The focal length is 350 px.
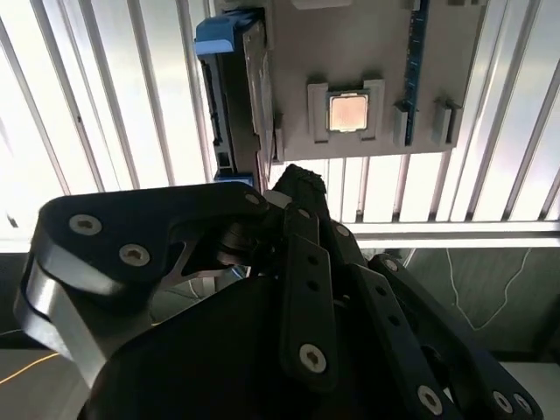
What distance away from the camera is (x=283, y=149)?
306 mm

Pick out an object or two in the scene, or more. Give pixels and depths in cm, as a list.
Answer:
- disk (233, 106): 16.7 cm

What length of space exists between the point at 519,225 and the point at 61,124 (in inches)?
19.41

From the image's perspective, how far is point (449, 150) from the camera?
342 mm

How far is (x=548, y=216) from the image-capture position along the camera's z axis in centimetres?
37.6

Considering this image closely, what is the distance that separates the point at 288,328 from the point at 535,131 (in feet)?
1.206

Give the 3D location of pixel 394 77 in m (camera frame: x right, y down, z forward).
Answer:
(0.099, -0.112, 0.295)

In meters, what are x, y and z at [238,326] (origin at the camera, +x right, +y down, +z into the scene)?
(-0.008, 0.025, 0.072)

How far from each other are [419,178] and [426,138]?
0.158 ft

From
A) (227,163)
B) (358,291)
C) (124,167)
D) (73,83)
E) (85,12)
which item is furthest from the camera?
(124,167)

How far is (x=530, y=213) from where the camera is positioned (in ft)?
1.227

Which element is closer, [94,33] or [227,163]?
[227,163]

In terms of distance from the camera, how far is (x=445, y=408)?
6.6 cm

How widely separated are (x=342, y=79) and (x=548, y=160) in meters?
0.227

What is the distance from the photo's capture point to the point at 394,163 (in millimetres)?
348

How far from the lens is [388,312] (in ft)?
0.282

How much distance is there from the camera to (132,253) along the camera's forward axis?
7.3cm

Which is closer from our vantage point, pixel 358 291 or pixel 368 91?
pixel 358 291
